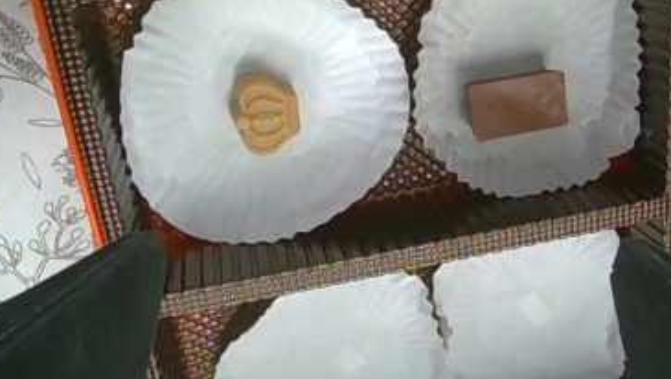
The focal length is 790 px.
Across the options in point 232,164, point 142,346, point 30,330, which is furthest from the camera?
point 232,164

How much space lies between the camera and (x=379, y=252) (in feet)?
0.89

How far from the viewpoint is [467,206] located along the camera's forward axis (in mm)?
288

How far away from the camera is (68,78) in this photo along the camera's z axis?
0.23 m

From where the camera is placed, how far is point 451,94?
0.28 metres

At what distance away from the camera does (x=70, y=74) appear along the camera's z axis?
0.757 feet

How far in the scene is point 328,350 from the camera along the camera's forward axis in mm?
328

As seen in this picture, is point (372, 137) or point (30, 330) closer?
point (30, 330)

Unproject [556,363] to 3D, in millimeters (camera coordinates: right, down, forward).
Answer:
(97, 76, 343)

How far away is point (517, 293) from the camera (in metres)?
0.33

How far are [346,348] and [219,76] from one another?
0.411 ft

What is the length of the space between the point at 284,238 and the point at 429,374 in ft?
0.29

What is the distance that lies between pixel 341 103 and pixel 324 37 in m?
0.03

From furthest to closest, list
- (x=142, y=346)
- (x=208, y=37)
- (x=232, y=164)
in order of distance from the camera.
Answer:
(x=232, y=164)
(x=208, y=37)
(x=142, y=346)

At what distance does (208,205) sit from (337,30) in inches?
3.02

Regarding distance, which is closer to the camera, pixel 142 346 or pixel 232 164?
pixel 142 346

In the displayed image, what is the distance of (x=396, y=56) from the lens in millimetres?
272

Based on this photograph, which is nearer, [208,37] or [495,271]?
[208,37]

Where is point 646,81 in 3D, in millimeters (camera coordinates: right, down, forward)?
(112, -39, 274)

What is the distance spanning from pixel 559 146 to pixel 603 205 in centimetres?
2.8

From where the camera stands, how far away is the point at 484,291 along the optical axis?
1.088 feet

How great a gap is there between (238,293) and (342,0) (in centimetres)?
10.2

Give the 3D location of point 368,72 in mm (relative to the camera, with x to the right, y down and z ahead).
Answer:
(12, -41, 275)
